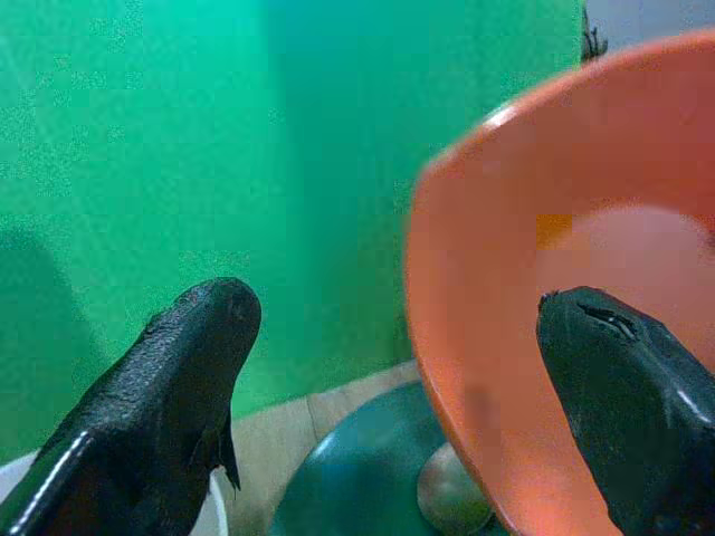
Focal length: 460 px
distance camera the spot at pixel x=187, y=106
26.0 centimeters.
The spot at pixel x=123, y=74 and the spot at pixel x=186, y=501: distance?
24.5 centimeters.
Roughly how much farther back than the spot at pixel x=140, y=475 is the spot at pixel x=447, y=91?
25.1 centimeters.
is the spot at pixel x=123, y=74 more distant from the lens than the spot at pixel x=186, y=501
(yes/no)
Yes.
Of the spot at pixel x=126, y=217 and the spot at pixel x=665, y=436, which one is farther from the camera?
The spot at pixel x=126, y=217.
